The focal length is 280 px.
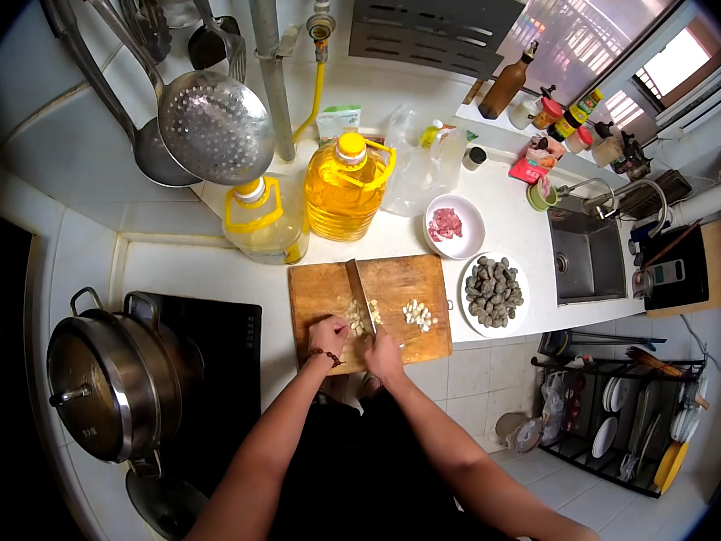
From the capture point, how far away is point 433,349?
0.682 meters

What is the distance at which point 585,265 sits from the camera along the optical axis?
3.477ft

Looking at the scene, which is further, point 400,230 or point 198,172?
point 400,230

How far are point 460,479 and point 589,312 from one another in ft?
2.857

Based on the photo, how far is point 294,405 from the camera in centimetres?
40.6

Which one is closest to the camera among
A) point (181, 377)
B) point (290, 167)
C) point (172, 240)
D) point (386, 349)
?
point (181, 377)

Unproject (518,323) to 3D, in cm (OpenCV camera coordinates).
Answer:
(46.8, 15.9, 71.9)

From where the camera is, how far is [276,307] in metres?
0.670

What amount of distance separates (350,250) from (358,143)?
362 millimetres

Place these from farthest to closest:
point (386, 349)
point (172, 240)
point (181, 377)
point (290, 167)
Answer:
point (290, 167)
point (172, 240)
point (386, 349)
point (181, 377)

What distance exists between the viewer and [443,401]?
1.450 metres

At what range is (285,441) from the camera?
1.179 feet

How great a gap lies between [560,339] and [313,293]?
1.678 m

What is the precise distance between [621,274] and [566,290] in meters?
0.313

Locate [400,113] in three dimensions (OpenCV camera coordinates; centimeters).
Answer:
(10.2, -40.5, 62.8)

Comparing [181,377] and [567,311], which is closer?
[181,377]

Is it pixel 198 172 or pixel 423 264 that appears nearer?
pixel 198 172

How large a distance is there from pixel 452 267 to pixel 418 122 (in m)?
0.417

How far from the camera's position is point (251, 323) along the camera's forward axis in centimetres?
65.1

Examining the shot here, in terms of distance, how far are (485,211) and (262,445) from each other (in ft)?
2.710

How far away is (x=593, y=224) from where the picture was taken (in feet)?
3.323

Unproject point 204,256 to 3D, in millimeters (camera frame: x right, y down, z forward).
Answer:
(-400, -34, 631)

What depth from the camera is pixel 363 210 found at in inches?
20.48
